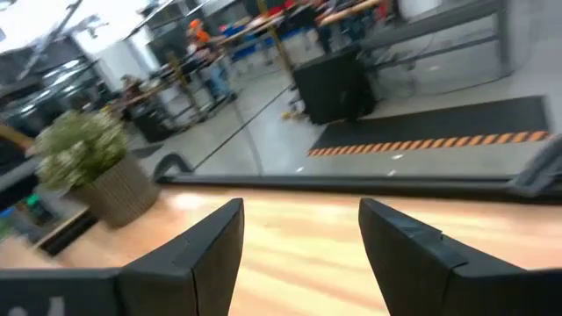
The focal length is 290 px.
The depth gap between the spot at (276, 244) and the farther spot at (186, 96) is 4.20 m.
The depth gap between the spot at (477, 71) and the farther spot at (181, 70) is 1.94 m.
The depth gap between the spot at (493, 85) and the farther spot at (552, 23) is 0.44 m.
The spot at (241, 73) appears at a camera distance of 5.24 m.
